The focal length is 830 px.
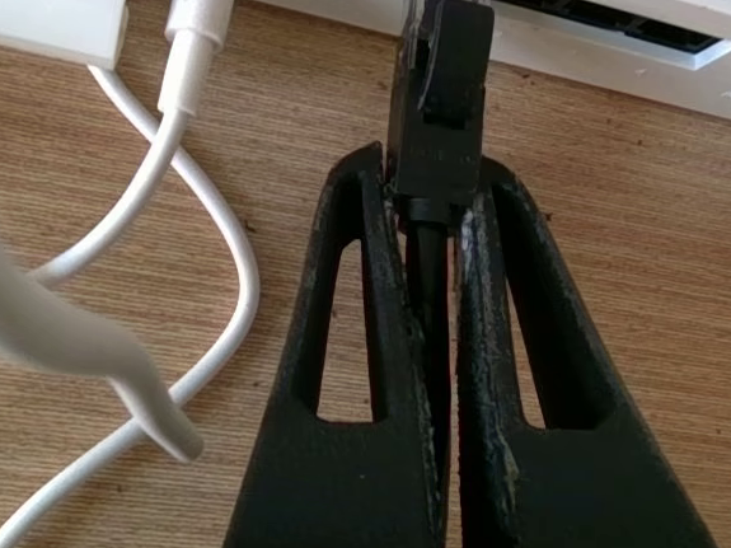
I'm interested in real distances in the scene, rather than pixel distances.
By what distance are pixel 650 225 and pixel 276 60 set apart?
77 mm

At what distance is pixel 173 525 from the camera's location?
126mm

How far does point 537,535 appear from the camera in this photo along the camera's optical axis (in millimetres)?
74

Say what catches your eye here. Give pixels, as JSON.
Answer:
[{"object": "ethernet cable", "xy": [439, 93]}]

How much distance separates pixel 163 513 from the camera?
0.125 meters

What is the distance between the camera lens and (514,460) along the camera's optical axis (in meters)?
0.081

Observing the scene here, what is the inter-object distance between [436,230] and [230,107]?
0.047m

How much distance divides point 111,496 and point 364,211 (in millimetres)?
57

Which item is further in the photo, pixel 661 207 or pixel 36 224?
pixel 661 207

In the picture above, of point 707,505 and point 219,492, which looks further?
point 707,505

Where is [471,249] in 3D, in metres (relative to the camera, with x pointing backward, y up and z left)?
(-0.106, 0.003, -0.013)

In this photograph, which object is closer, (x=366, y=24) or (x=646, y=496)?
(x=646, y=496)

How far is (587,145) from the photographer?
156mm

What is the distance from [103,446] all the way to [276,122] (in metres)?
0.058

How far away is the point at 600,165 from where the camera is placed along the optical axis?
0.512 feet

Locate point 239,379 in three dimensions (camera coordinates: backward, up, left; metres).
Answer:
(-0.131, -0.016, 0.020)

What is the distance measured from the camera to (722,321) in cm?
15.9

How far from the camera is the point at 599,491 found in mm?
79
